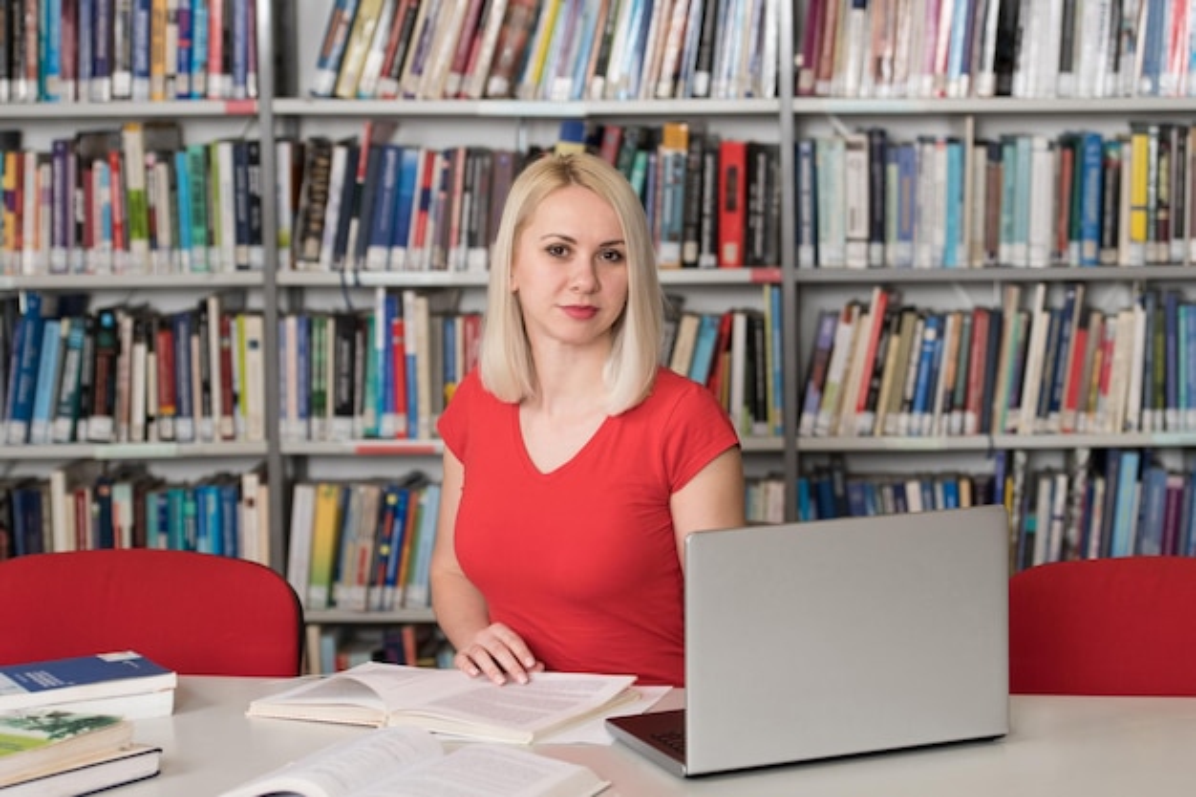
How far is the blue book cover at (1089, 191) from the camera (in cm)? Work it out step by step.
Endpoints: (1091, 133), (1090, 265)
Actual size ~ 27.5 cm
Size in pixels = sqrt((1091 - 1090)**2 + (265 - 133)**2) = 132 px
Focal length ~ 1650 px
Depth = focal length * actual size / size in pixels = 1650 * 27.5 / 132 = 343.8 cm
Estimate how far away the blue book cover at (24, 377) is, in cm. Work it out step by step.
Endpoints: (34, 293), (15, 444)
Actual size ~ 32.2 cm
Size in pixels = sqrt((34 - 15)**2 + (444 - 293)**2) = 152 px
Depth = focal length * actual size / size in pixels = 1650 * 32.2 / 152 = 349.5 cm
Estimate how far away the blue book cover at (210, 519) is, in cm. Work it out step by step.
Endpoints: (208, 484), (209, 553)
Actual size ~ 14.9 cm
Size in pixels = sqrt((209 - 208)**2 + (553 - 484)**2) = 69 px
Depth = focal length * actual size / size in pixels = 1650 * 14.9 / 69 = 356.3 cm
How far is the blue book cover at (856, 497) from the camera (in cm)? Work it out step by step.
Endpoints: (854, 478), (858, 516)
Actual size ~ 8.1 cm
Size in pixels = sqrt((858 - 854)**2 + (516 - 478)**2) = 38 px
Depth = focal length * actual size / size in pixels = 1650 * 8.1 / 38 = 351.7 cm
